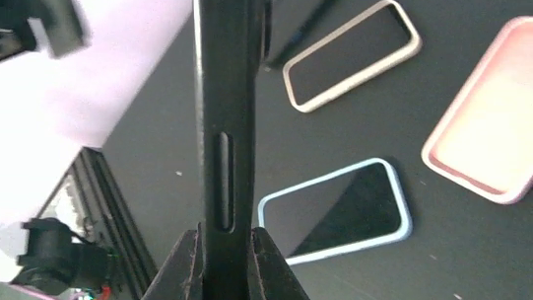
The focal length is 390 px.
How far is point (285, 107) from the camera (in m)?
0.484
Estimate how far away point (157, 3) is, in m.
0.755
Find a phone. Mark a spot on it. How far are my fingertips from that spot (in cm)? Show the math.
Where the fingertips would meet: at (225, 249), depth ≈ 9.6 cm
Phone: at (380, 38), depth ≈ 41.3 cm
Forward = object depth − fingertip depth = 41.3 − 9.6 = 31.7 cm
Right of the fingertips ≈ 17.7 cm
Down from the fingertips ≈ -11.5 cm
Total distance = √(forward² + right² + down²) = √(31.7² + 17.7² + (-11.5)²) = 38.1 cm
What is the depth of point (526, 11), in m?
0.334
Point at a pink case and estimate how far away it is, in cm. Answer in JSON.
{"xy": [479, 147], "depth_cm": 31.6}
